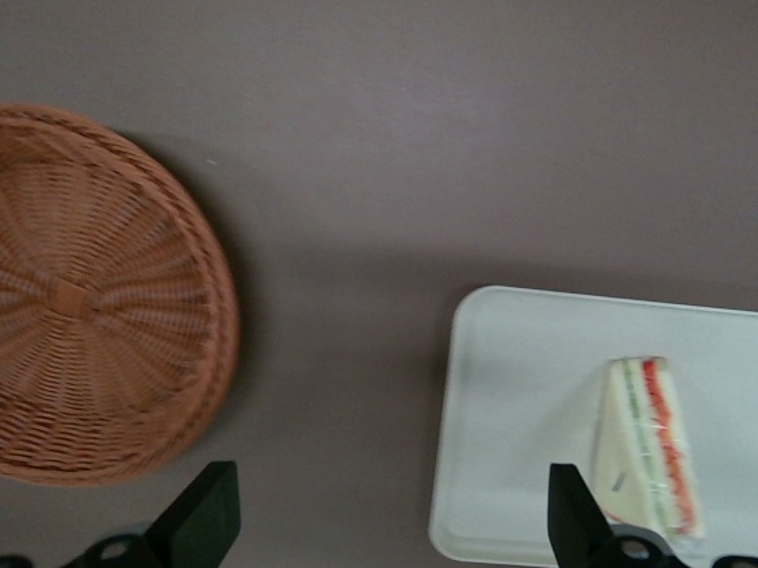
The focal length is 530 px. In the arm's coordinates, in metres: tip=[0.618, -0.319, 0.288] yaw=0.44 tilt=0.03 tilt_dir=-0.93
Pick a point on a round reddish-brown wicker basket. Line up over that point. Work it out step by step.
Round reddish-brown wicker basket: pixel (118, 306)
Going straight down, the gripper lands at: (418, 295)
Gap right in the picture ≈ -0.246 m
Gap up in the picture ≈ -0.004 m
Picture right, in the arm's axes = (cos(yaw), sin(yaw)) = (cos(0.44), sin(0.44)) = (0.905, 0.426)
Picture up, in the arm's axes = (-sin(yaw), cos(yaw)) = (-0.426, 0.905)
Move = gap right × picture right + gap up × picture up = -0.246 × (0.905, 0.426) + (-0.004) × (-0.426, 0.905) = (-0.221, -0.108) m
New position = tip + move = (0.618, -0.319) + (-0.221, -0.108) = (0.397, -0.427) m
Length of the move = √((-0.221)² + (-0.108)²) = 0.246 m
Lined up already (within 0.02 m)? 0.246 ≥ 0.02, so no
